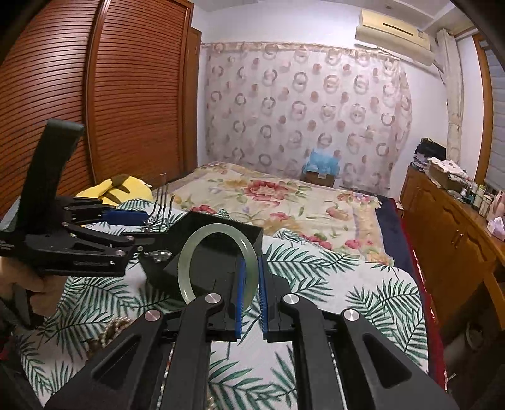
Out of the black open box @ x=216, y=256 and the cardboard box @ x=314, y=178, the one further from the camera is the cardboard box.
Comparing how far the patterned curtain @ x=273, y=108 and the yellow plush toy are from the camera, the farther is the patterned curtain.
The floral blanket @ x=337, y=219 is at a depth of 38 inches.
